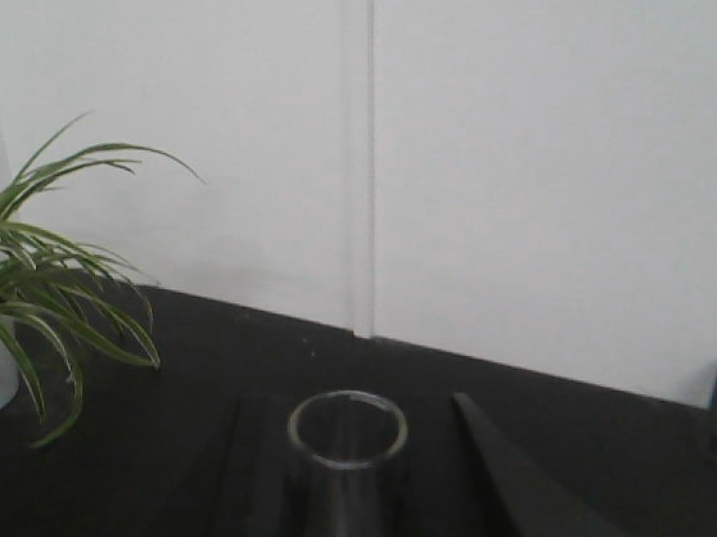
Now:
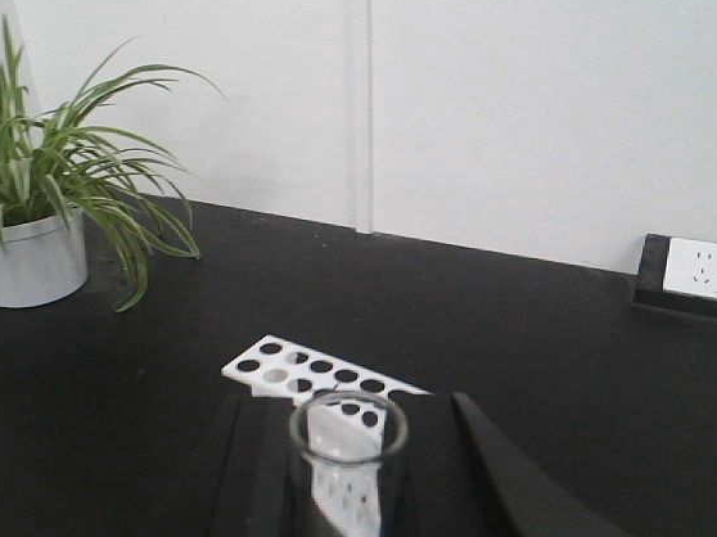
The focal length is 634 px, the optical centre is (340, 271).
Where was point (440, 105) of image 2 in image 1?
[453, 191]
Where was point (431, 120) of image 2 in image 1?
[442, 207]
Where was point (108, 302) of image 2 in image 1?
[34, 428]
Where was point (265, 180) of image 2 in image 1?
[250, 270]
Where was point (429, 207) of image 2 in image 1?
[441, 310]
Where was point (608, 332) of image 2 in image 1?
[679, 501]
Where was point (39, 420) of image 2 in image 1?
out of view
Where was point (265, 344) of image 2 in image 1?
out of view
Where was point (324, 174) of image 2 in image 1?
[317, 266]
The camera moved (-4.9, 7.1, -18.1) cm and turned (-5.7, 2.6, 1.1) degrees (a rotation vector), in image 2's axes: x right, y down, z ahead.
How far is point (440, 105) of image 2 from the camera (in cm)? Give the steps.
Match in image 1: (453, 191)
Lens distortion: small
Without the rotation = (453, 191) rotated by (5.7, -2.6, -1.1) degrees = (423, 125)
Disparity in y = 125 - 105 = 20 px
Pixels from centre = 125 - 271 = -146 px
Depth = (focal length * move down - pixels from centre * move ahead) / disparity = (634 * 7.1 - (-146) * (-18.1)) / 20 = (4501.4 - 2642.6) / 20 = 1858.8 / 20 = 92.9 cm
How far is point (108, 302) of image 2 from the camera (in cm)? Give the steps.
Match in image 1: (34, 428)
Lens distortion: small
Without the rotation = (34, 428) rotated by (5.7, -2.6, -1.1) degrees = (7, 371)
Disparity in x = 7 - 108 = -101 px
Pixels from centre = 7 - 340 = -333 px
Depth = (focal length * move right - pixels from centre * move ahead) / disparity = (634 * (-4.9) - (-333) * (-18.1)) / (-101) = (-3106.6 - 6027.3) / (-101) = -9133.9 / (-101) = 90.4 cm
